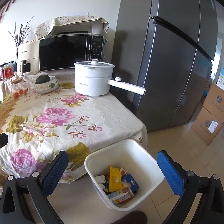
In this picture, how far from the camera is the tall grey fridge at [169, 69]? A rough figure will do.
0.53 metres.

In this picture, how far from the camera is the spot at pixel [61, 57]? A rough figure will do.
0.60 metres.

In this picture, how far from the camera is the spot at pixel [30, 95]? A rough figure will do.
0.54 metres.

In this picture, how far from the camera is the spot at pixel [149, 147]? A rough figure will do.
0.70 metres.

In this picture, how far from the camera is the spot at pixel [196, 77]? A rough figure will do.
0.65 metres.

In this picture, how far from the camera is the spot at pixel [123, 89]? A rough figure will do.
0.78 metres.

